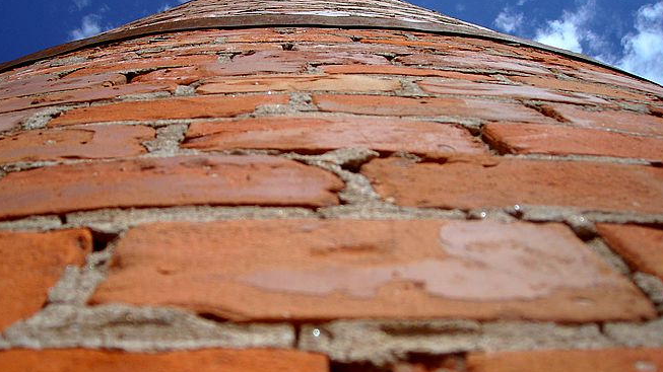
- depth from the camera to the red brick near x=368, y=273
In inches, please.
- 8.6 in
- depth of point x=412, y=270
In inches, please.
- 8.7 in
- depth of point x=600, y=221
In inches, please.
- 9.9 in
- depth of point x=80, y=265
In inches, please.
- 9.1 in
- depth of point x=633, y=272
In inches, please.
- 8.9 in
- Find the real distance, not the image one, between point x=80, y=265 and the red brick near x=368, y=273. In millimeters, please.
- 114 mm
